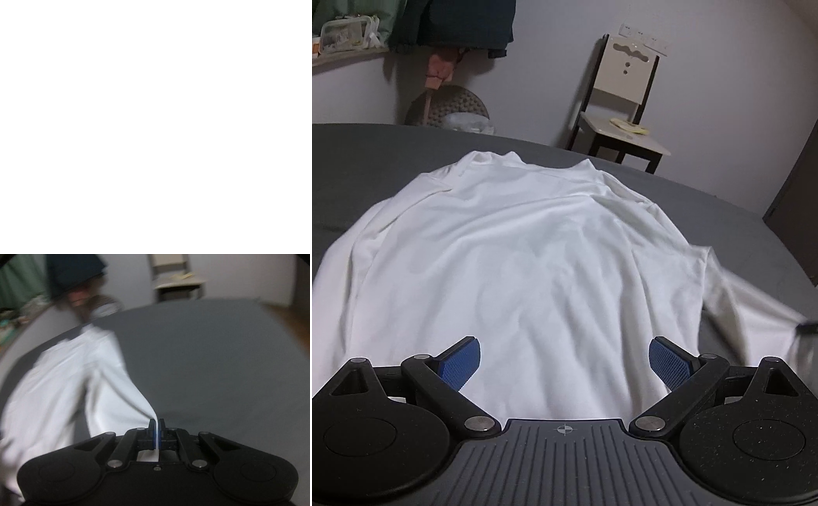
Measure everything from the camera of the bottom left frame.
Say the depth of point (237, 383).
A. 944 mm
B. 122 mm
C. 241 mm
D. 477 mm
C
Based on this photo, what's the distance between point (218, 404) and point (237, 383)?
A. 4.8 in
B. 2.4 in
B
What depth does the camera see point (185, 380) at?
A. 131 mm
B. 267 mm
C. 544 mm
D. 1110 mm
B
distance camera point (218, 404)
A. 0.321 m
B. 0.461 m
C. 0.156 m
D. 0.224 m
D
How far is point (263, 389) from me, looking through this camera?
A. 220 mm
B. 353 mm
A
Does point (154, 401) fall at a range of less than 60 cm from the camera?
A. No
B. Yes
B
